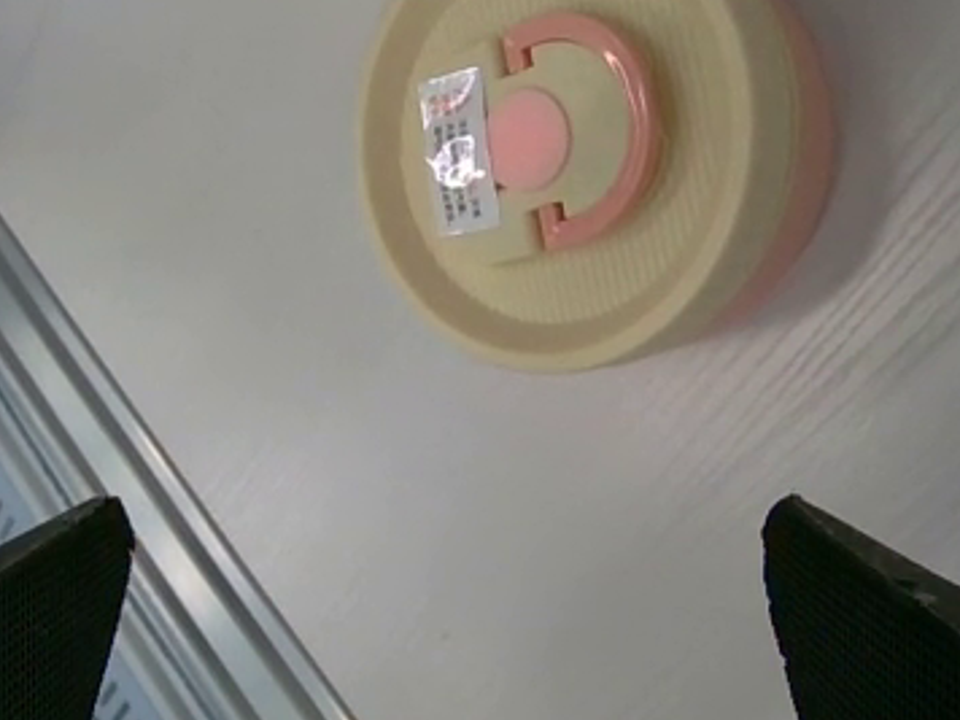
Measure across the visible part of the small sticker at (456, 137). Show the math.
True span ≈ 4.0 cm
Endpoints: (449, 76), (467, 234)
Span in pixels = √((467 - 449)² + (234 - 76)²) = 159 px
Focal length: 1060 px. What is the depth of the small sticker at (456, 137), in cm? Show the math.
Distance = focal length × true span / span in pixels = 1060 × 4.0 / 159 = 26.7 cm
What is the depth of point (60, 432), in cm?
48.3
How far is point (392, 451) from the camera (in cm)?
37.4
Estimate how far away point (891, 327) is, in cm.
27.4
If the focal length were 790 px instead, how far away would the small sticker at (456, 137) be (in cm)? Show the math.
Distance = focal length × true span / span in pixels = 790 × 4.0 / 159 = 19.9 cm
